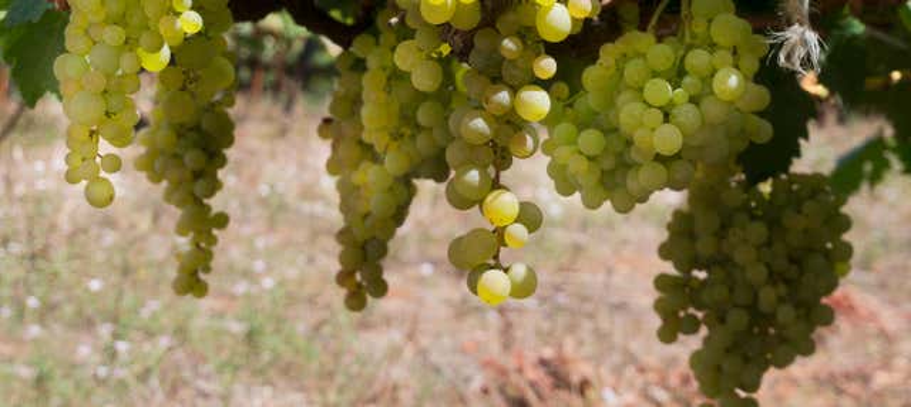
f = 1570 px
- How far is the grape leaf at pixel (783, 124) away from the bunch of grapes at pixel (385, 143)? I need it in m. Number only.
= 0.284
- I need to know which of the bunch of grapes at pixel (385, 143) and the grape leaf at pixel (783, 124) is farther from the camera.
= grape leaf
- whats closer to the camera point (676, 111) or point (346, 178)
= point (676, 111)
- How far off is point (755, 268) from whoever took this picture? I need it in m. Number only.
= 0.971
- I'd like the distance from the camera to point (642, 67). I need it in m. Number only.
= 0.700
